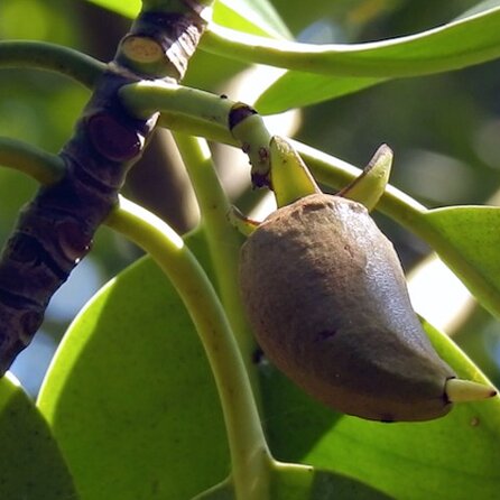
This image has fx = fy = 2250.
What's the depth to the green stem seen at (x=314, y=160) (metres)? Roughly 0.293 metres.
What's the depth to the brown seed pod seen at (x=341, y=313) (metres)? Roughly 0.242 metres.
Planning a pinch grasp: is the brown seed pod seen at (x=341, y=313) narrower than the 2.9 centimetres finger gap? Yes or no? Yes.
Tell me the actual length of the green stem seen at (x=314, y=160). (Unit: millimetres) Roughly 36 millimetres.
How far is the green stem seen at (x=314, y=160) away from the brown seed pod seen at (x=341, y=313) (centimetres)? Roughly 5.4 centimetres.
